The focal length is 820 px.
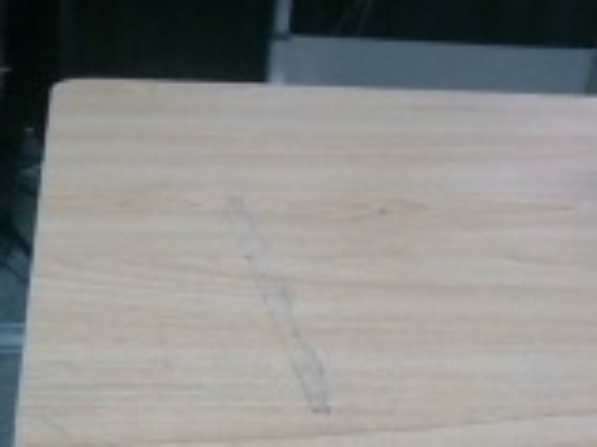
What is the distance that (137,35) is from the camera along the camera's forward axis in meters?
1.424

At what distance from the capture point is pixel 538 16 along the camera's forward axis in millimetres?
1563

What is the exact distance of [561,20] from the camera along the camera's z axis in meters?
1.574

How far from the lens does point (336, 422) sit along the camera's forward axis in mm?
220

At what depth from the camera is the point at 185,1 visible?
1417 mm
